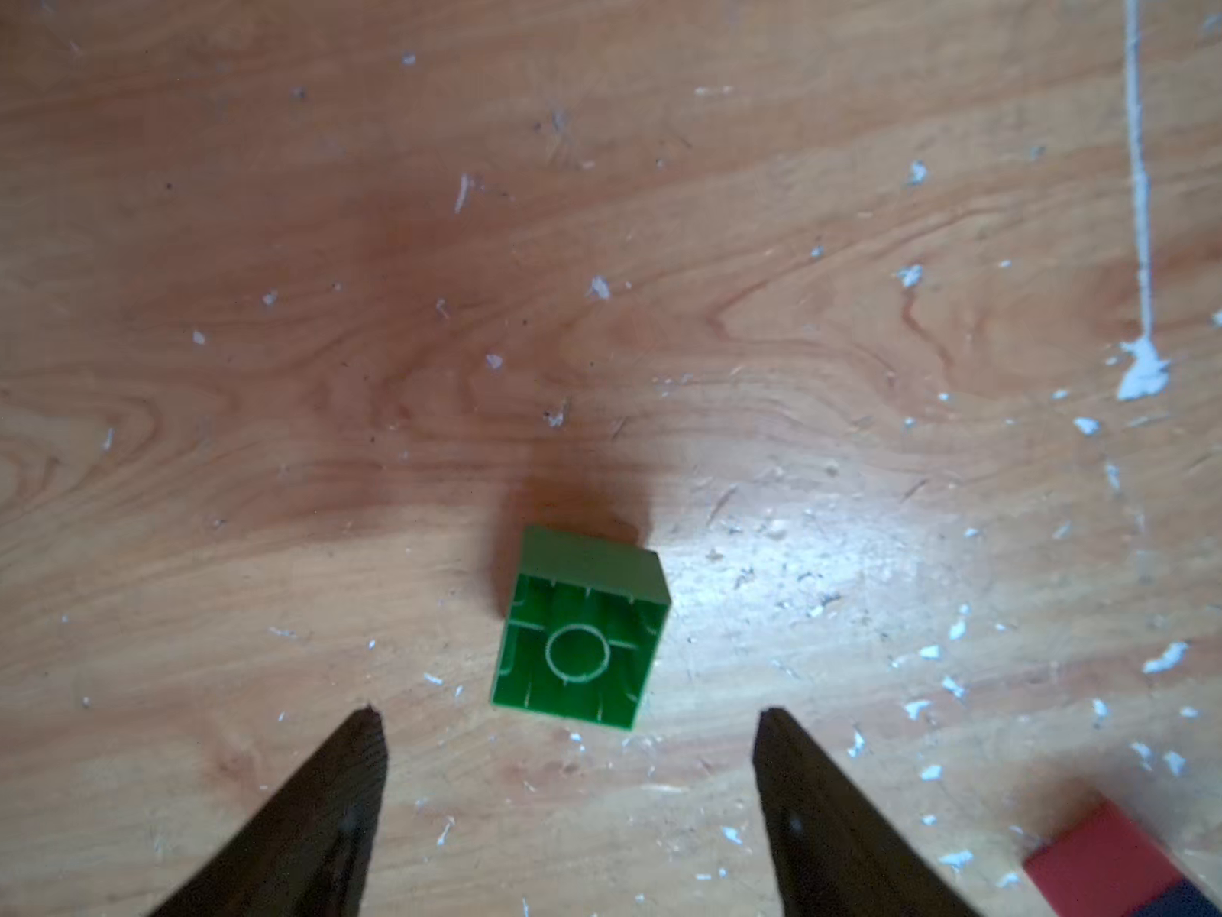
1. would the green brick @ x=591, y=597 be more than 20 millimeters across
yep
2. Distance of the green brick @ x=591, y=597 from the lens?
Somewhere near 108 millimeters.
